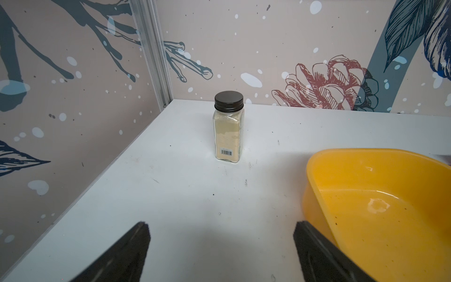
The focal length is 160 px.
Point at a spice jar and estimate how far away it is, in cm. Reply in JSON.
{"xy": [229, 106], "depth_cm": 21.3}
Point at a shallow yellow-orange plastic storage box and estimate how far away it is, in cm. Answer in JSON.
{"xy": [376, 200], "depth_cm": 20.5}
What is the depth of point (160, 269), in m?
0.164
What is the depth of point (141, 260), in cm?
8.7
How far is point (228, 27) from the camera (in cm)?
38.3
